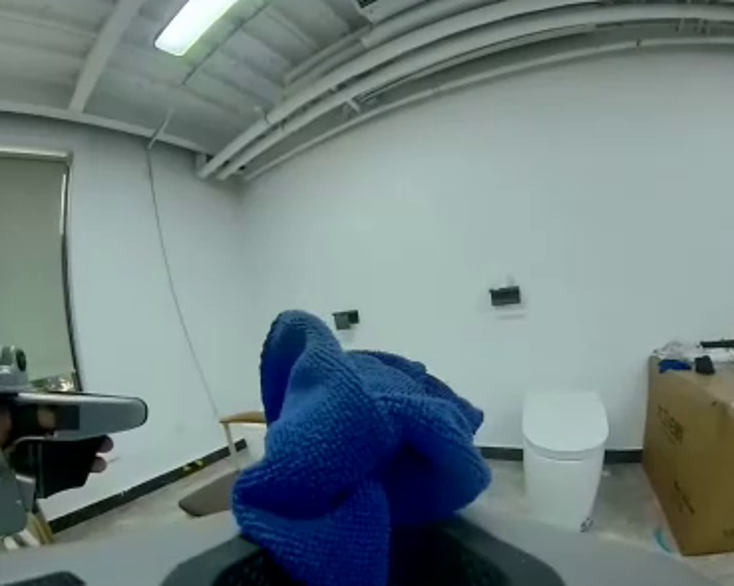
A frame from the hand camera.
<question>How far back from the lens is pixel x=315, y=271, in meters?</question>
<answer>Approx. 2.465 meters.</answer>
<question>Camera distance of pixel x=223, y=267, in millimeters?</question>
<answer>Approx. 2690 millimeters.</answer>
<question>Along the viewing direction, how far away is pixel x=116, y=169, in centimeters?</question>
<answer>Approx. 196.7 centimeters.</answer>
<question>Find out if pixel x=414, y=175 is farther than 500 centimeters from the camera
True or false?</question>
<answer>False.</answer>
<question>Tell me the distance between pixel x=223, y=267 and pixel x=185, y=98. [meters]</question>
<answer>Approx. 1.465 meters.</answer>
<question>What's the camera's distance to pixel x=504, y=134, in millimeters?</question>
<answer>Approx. 1724 millimeters.</answer>
